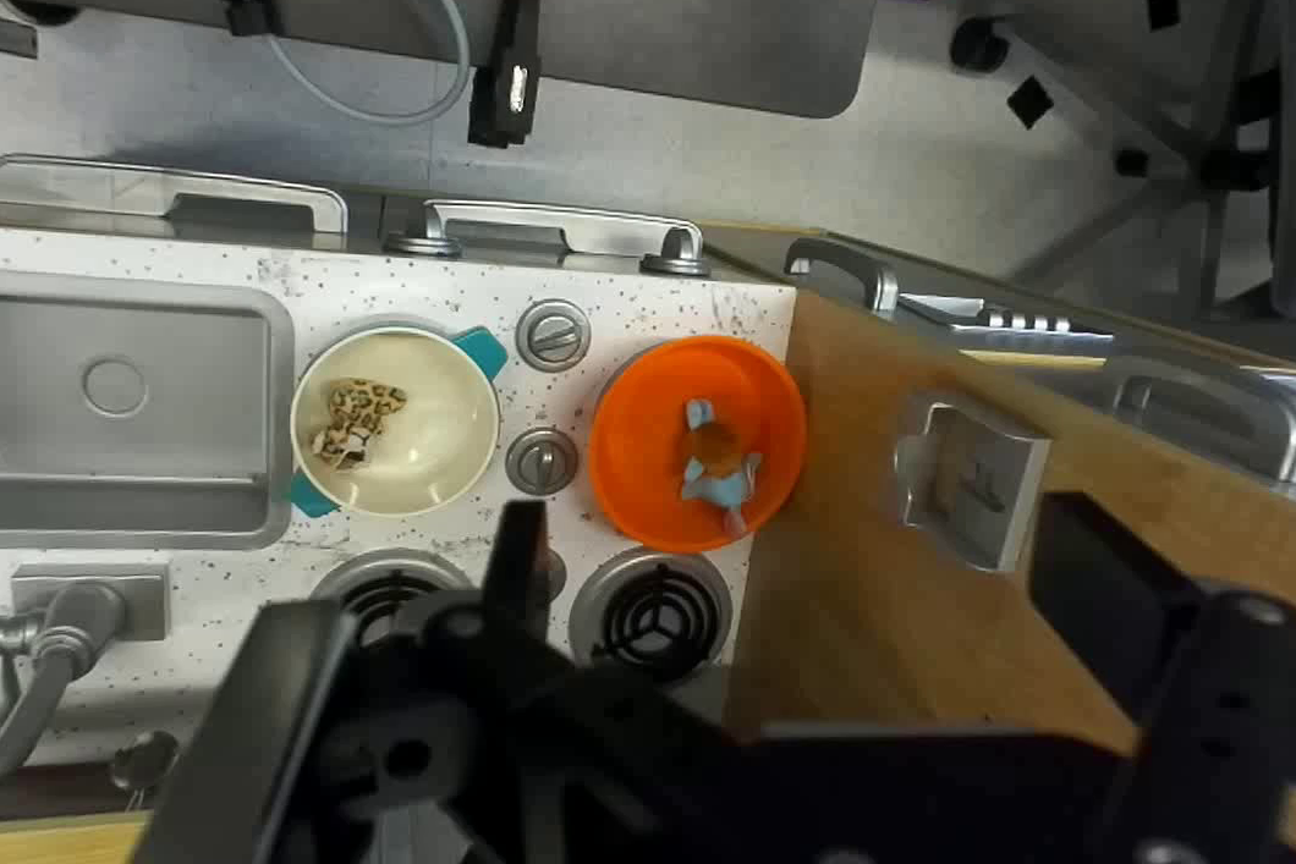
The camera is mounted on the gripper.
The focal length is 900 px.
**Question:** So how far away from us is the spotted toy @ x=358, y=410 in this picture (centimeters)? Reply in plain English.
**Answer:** Looking through the camera, the spotted toy @ x=358, y=410 is about 56.4 cm away.

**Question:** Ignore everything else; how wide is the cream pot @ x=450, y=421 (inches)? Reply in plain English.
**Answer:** The breadth of the cream pot @ x=450, y=421 is about 5.0 in.

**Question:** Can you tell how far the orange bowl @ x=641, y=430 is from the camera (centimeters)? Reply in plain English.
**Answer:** In camera coordinates, the orange bowl @ x=641, y=430 has a depth of 64.4 cm.

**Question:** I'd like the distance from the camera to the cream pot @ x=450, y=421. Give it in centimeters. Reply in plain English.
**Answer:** Seen from the camera, the cream pot @ x=450, y=421 lies at a depth of 59.5 cm.

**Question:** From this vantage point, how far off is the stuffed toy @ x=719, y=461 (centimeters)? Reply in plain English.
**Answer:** Looking through the camera, the stuffed toy @ x=719, y=461 is about 65.1 cm away.

